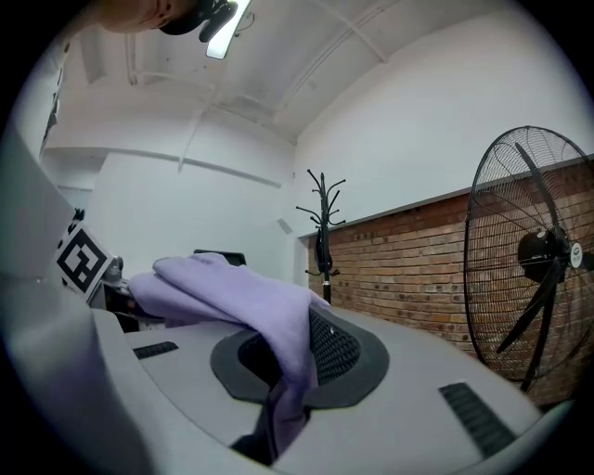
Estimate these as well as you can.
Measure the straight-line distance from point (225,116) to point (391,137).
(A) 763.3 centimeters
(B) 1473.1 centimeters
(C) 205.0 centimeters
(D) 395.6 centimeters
C

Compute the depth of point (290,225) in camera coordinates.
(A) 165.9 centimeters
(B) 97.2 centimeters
A

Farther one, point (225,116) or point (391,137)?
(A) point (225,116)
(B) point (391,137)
A

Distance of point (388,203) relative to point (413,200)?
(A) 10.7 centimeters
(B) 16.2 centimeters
B

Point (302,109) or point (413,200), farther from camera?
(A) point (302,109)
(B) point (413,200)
A

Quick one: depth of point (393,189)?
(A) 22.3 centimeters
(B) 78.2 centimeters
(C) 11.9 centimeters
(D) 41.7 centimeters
B

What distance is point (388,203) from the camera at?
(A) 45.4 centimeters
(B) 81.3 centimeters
B

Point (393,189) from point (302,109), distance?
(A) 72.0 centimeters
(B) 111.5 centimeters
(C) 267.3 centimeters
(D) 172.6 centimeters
D

